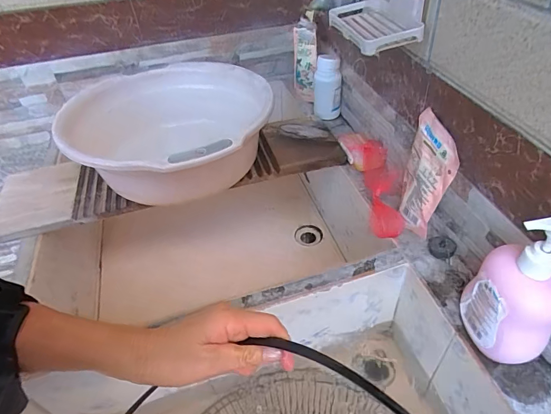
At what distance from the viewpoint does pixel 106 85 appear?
70.6cm

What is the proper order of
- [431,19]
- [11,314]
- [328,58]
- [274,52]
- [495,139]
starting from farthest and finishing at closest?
[274,52]
[328,58]
[431,19]
[495,139]
[11,314]

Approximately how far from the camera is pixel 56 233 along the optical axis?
632 mm

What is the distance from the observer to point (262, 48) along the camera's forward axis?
0.886m

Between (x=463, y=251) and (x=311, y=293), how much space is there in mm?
212

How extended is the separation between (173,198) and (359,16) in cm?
37.5

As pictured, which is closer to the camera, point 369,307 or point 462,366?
point 462,366

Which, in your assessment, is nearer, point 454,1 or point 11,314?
point 11,314

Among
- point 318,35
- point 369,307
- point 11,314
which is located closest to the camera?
point 11,314

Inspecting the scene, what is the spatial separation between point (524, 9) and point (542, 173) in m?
0.148

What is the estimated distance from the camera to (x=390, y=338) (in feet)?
1.900

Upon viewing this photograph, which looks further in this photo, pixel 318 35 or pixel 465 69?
pixel 318 35

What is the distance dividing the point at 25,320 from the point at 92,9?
65.9 cm

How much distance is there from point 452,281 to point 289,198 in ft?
1.510

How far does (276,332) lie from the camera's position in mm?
325

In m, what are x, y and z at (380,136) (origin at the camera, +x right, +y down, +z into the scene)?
(0.184, -0.123, 0.645)

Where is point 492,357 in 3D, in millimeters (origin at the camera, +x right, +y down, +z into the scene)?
(232, 161, 392)

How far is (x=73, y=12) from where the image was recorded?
2.463ft

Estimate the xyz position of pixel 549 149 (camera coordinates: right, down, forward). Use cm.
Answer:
(24.8, -5.2, 32.5)

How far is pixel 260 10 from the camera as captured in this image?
83.4cm

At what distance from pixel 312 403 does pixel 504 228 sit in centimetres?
33.5

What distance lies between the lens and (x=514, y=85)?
34.1cm

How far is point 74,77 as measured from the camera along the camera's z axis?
32.41 inches
